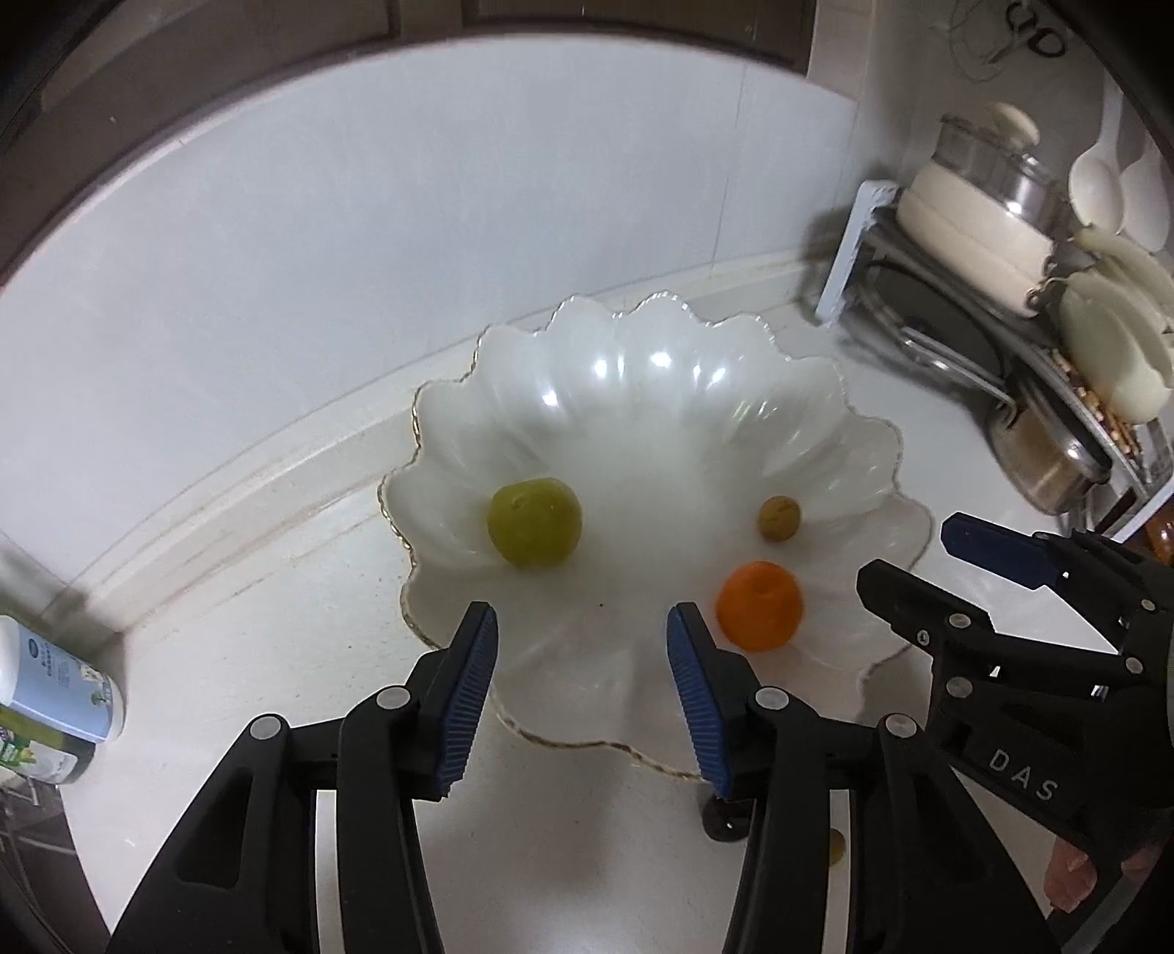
Question: What does the green fruit measure across?
A: 7.5in
B: 1.9in
C: 3.7in
D: 0.9in
Answer: B

Question: Quick one: depth of the white scalloped bowl?
A: 12.0in
B: 5.5in
Answer: A

Question: Please report the distance between the lens and the green fruit.
A: 36.6in
B: 17.6in
C: 8.5in
Answer: C

